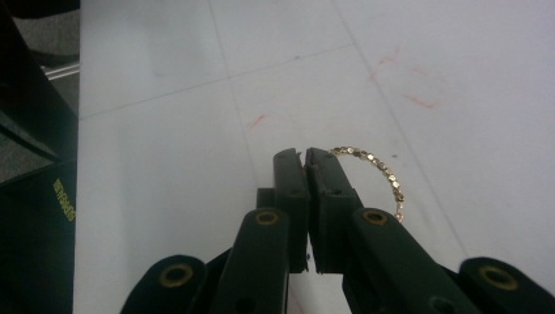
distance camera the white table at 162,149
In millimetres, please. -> 177
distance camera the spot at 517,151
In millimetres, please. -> 160
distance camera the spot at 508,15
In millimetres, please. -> 200
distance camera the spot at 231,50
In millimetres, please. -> 205
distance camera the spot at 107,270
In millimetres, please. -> 151
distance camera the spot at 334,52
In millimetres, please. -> 198
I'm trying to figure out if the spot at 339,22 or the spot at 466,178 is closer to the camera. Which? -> spot at 466,178
